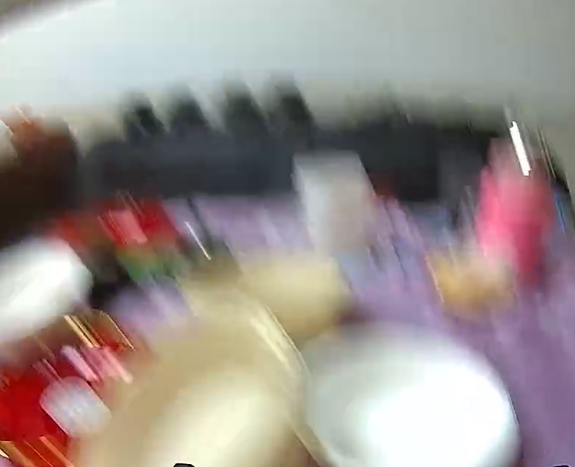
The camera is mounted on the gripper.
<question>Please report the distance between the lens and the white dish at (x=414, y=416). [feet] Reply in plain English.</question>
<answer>Its depth is about 0.9 ft.</answer>
